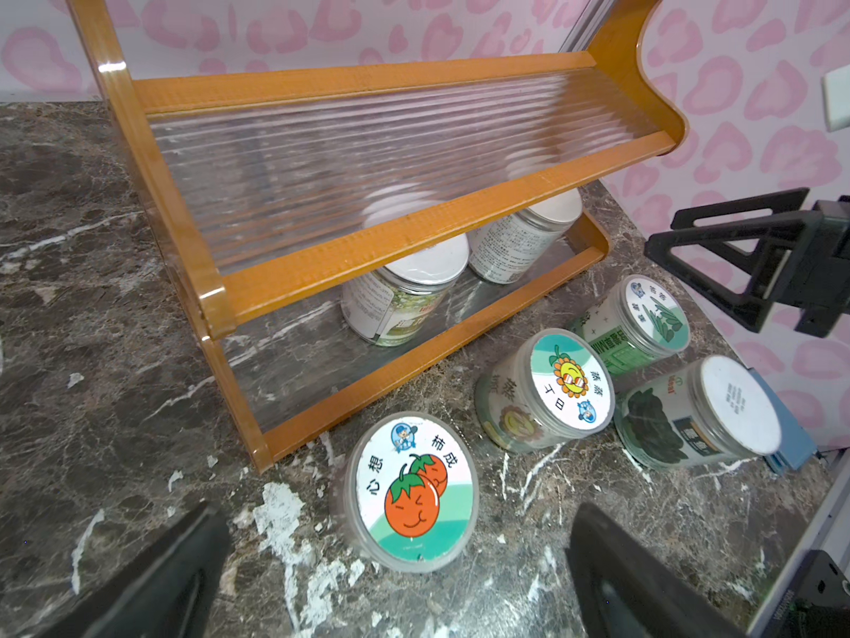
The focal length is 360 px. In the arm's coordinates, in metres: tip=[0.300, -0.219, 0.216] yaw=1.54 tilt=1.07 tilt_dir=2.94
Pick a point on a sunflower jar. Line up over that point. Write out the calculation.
Sunflower jar: at (543, 397)
Where the gripper would land: (313, 548)
Gap right in the picture ≈ 0.151 m
Gap up in the picture ≈ 0.090 m
Picture right, in the arm's axes = (cos(yaw), sin(yaw)) = (cos(1.54), sin(1.54)) = (0.031, 1.000)
Picture up, in the arm's axes = (-sin(yaw), cos(yaw)) = (-1.000, 0.031)
Move = gap right * picture right + gap up * picture up = 0.151 * (0.031, 1.000) + 0.090 * (-1.000, 0.031) = (-0.085, 0.154) m
New position = tip + move = (0.300, -0.219) + (-0.085, 0.154) = (0.215, -0.065) m
Distance to move = sqrt((-0.085)^2 + 0.154^2) = 0.176 m
Lined up to begin with (within 0.02 m)? 0.176 >= 0.02, so no
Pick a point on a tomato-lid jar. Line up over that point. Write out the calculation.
Tomato-lid jar: at (405, 488)
Where the gripper would land: (313, 548)
Gap right in the picture ≈ 0.040 m
Gap up in the picture ≈ 0.026 m
Picture right, in the arm's axes = (cos(yaw), sin(yaw)) = (cos(1.54), sin(1.54)) = (0.031, 1.000)
Picture up, in the arm's axes = (-sin(yaw), cos(yaw)) = (-1.000, 0.031)
Move = gap right * picture right + gap up * picture up = 0.040 * (0.031, 1.000) + 0.026 * (-1.000, 0.031) = (-0.025, 0.041) m
New position = tip + move = (0.300, -0.219) + (-0.025, 0.041) = (0.275, -0.178) m
Distance to move = sqrt((-0.025)^2 + 0.041^2) = 0.048 m
Lined up to begin with (within 0.02 m)? 0.048 >= 0.02, so no
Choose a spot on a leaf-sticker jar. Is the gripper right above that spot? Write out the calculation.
Leaf-sticker jar: at (635, 328)
Where the gripper would land: (313, 548)
Gap right in the picture ≈ 0.277 m
Gap up in the picture ≈ 0.170 m
Picture right, in the arm's axes = (cos(yaw), sin(yaw)) = (cos(1.54), sin(1.54)) = (0.031, 1.000)
Picture up, in the arm's axes = (-sin(yaw), cos(yaw)) = (-1.000, 0.031)
Move = gap right * picture right + gap up * picture up = 0.277 * (0.031, 1.000) + 0.170 * (-1.000, 0.031) = (-0.161, 0.282) m
New position = tip + move = (0.300, -0.219) + (-0.161, 0.282) = (0.139, 0.063) m
Distance to move = sqrt((-0.161)^2 + 0.282^2) = 0.325 m
Lined up (within 0.02 m)? 0.325 >= 0.02, so no
